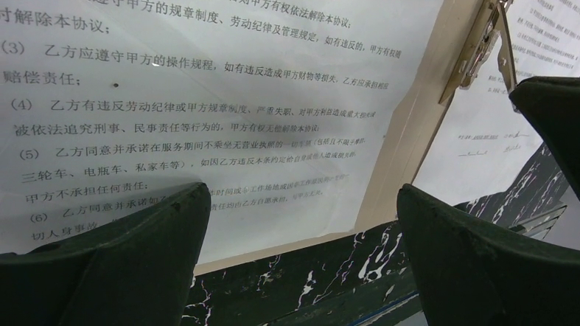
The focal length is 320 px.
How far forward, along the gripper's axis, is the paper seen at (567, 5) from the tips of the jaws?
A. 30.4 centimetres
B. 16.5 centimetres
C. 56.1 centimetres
B. 16.5 centimetres
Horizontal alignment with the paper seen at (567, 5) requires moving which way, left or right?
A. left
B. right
B. right
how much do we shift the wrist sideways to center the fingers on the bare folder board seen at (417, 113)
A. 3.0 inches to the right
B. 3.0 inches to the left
A. 3.0 inches to the right
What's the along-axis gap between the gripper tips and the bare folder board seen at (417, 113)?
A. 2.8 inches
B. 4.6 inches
A. 2.8 inches
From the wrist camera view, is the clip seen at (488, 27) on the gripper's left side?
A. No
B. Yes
A. No
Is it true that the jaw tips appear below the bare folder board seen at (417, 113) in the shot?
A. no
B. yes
B. yes
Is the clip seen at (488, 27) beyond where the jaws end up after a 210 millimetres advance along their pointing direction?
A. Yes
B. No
B. No
